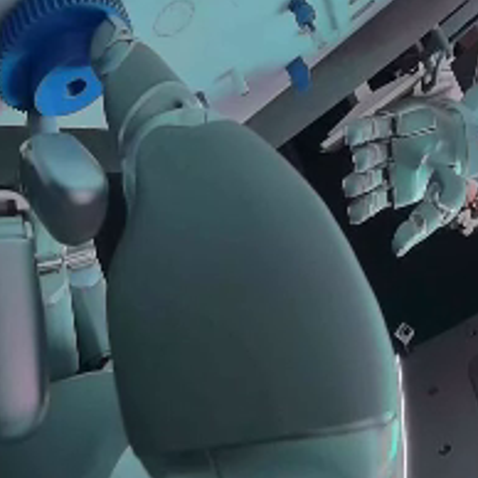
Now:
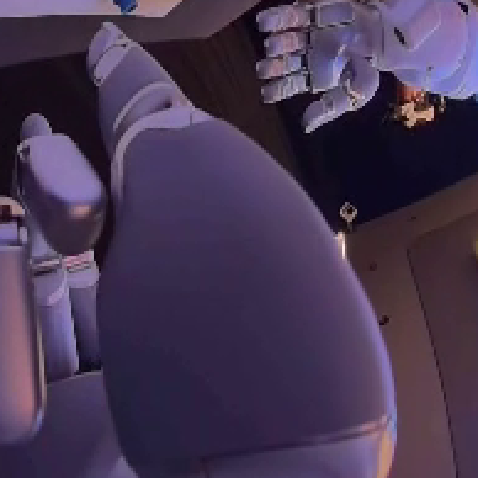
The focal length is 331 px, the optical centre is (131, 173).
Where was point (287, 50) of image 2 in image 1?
[371, 164]
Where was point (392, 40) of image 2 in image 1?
out of view
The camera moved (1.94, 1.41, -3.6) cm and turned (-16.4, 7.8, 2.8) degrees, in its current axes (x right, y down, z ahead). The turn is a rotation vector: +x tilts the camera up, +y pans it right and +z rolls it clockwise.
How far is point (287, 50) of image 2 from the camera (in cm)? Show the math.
Same point in image 1: (371, 164)
Lens distortion: too large to triangulate
Depth by eye ≈ 30.1 cm
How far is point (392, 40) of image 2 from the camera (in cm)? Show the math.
Same point in image 1: out of view, so can't triangulate
Depth by eye ≈ 26.0 cm
